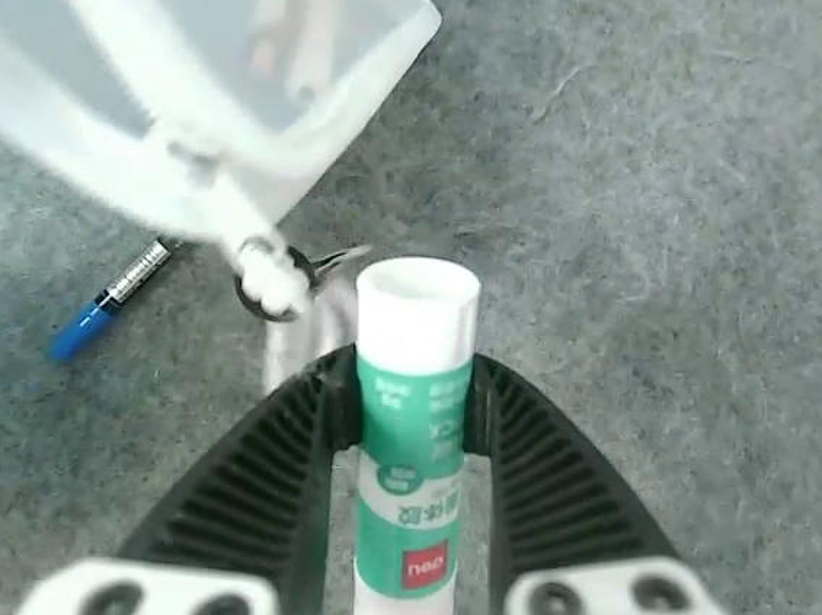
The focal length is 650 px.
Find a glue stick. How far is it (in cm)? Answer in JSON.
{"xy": [416, 338], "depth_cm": 11.2}
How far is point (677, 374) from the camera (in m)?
0.303
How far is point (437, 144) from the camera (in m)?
0.294
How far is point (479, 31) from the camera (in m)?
0.298
